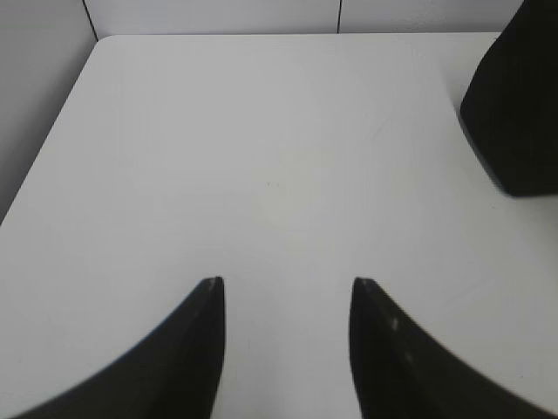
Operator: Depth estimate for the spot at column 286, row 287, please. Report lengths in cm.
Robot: Estimated at 34.2 centimeters.
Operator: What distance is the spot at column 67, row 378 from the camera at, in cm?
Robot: Estimated at 29.4 centimeters.
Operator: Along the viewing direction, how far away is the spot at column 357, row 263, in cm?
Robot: 35.9 centimeters.
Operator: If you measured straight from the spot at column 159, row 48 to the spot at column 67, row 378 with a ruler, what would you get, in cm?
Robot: It's about 45.3 centimeters.
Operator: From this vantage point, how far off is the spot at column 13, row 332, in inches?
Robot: The depth is 12.3 inches.
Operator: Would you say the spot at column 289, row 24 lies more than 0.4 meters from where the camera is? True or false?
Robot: true
